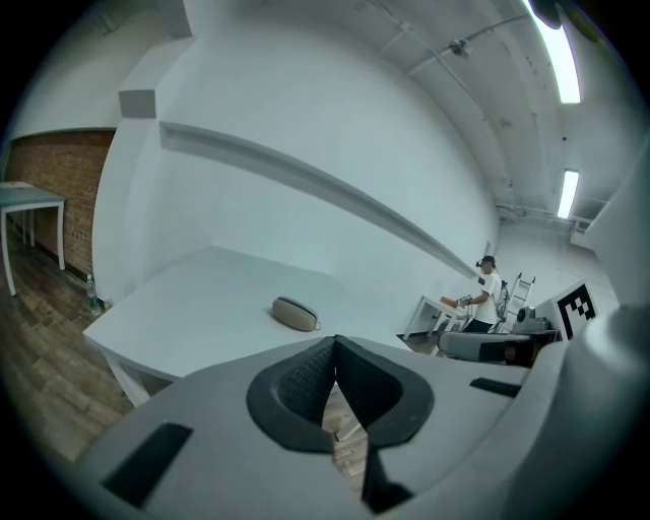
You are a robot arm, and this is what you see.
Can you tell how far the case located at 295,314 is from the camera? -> Depth: 1.6 ft.
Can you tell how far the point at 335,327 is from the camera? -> Depth: 2.0 ft.
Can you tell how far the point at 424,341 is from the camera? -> Depth: 7.7 ft.
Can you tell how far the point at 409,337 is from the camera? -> Depth: 7.8 ft.
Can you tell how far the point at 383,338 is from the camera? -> Depth: 2.0 ft.
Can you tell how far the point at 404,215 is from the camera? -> Depth: 4.6 ft.
